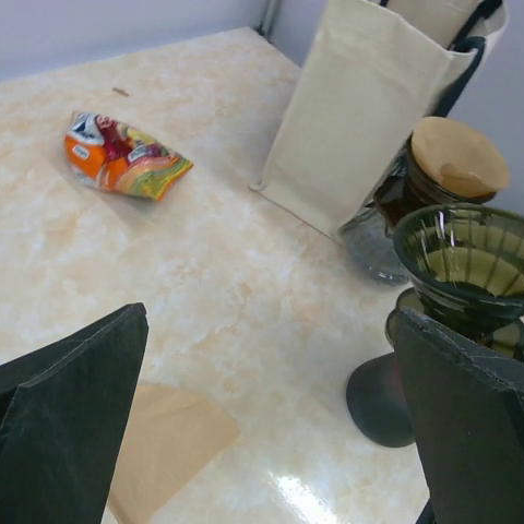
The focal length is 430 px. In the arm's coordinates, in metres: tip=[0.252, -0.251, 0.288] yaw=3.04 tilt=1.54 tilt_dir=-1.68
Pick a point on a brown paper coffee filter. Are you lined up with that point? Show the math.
Brown paper coffee filter: pixel (161, 448)
Where the gripper would land if lowered vertically: (180, 477)
Offset right in the image ≈ -0.019 m
Offset up in the image ≈ 0.019 m
Image right, in the arm's axes = (cos(yaw), sin(yaw)) = (cos(3.04), sin(3.04)) = (-0.995, 0.101)
Image up, in the arm's axes = (-sin(yaw), cos(yaw)) = (-0.101, -0.995)
Move = offset right × image right + offset up × image up = -0.019 × (-0.995, 0.101) + 0.019 × (-0.101, -0.995) = (0.017, -0.021) m
New position = tip + move = (0.252, -0.251) + (0.017, -0.021) = (0.269, -0.272) m
Distance to move = √(0.017² + (-0.021)²) = 0.027 m
Lined up (within 0.02 m)? 0.027 ≥ 0.02, so no
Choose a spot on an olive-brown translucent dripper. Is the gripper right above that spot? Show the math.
Olive-brown translucent dripper: pixel (483, 260)
Where the gripper would land if lowered vertically: (180, 477)
Offset right in the image ≈ 0.169 m
Offset up in the image ≈ 0.107 m
Image right, in the arm's axes = (cos(yaw), sin(yaw)) = (cos(3.04), sin(3.04)) = (-0.995, 0.101)
Image up, in the arm's axes = (-sin(yaw), cos(yaw)) = (-0.101, -0.995)
Move = offset right × image right + offset up × image up = 0.169 × (-0.995, 0.101) + 0.107 × (-0.101, -0.995) = (-0.179, -0.089) m
New position = tip + move = (0.252, -0.251) + (-0.179, -0.089) = (0.073, -0.340) m
Distance to move = √((-0.179)² + (-0.089)²) = 0.200 m
Lined up (within 0.02 m)? 0.200 ≥ 0.02, so no
